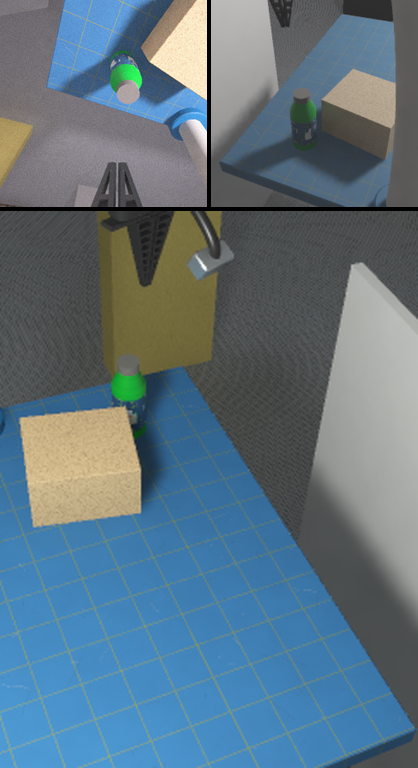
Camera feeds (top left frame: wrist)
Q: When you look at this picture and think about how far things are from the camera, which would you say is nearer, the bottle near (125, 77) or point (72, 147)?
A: the bottle near (125, 77)
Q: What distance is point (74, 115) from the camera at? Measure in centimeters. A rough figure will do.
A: 156 cm
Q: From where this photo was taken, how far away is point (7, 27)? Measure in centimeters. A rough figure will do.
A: 118 cm
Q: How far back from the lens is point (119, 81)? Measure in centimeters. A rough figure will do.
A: 23 cm
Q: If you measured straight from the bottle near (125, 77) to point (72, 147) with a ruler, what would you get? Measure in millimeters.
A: 1683 mm
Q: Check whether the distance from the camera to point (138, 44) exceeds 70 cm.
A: no
